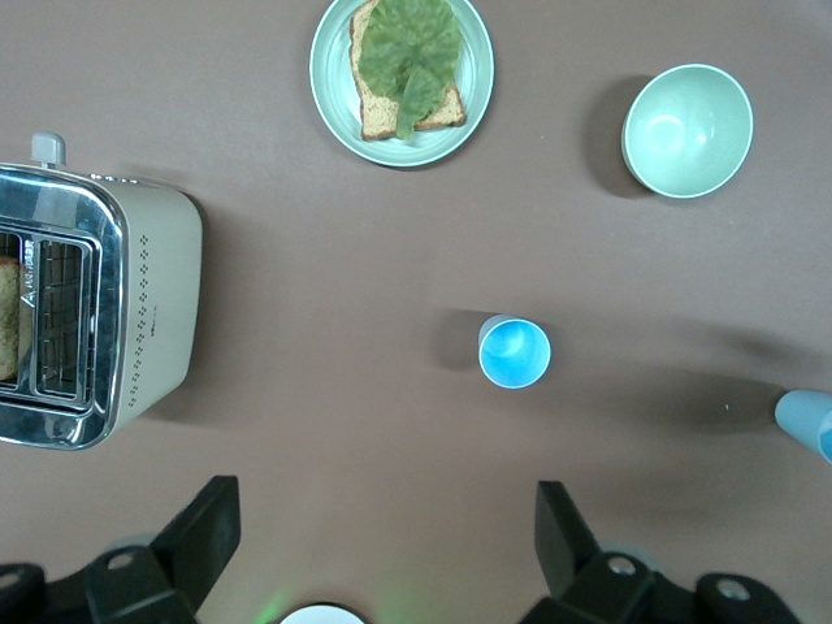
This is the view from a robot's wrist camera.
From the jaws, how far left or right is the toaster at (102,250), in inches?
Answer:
10.3in left.
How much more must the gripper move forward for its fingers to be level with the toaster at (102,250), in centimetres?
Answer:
27.3cm.
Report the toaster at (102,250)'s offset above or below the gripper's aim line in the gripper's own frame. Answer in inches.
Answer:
3.8in up.
